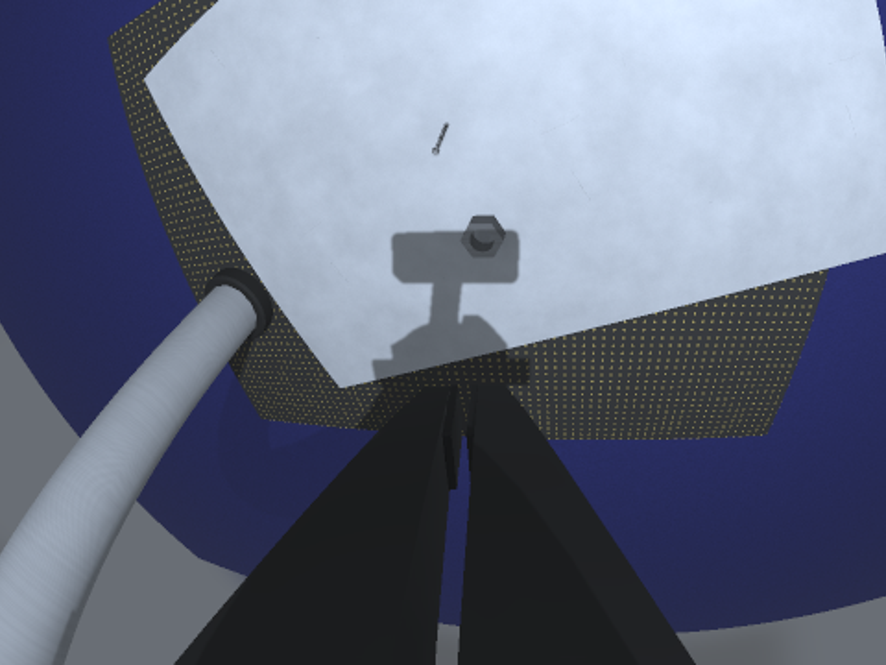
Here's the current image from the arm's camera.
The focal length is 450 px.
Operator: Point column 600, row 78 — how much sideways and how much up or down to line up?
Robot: The planar move that aligns the end effector with point column 600, row 78 is 88 mm to the right and 141 mm up.
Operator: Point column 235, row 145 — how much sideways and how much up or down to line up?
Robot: The planar move that aligns the end effector with point column 235, row 145 is 238 mm to the left and 111 mm up.
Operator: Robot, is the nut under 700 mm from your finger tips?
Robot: yes
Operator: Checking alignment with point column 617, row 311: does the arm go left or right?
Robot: In this image, point column 617, row 311 sits on the gripper's right.
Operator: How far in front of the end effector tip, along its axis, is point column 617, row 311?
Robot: Ignoring sideways offset, point column 617, row 311 is ahead of the fingertips along the gripper's pointing direction by 278 mm.
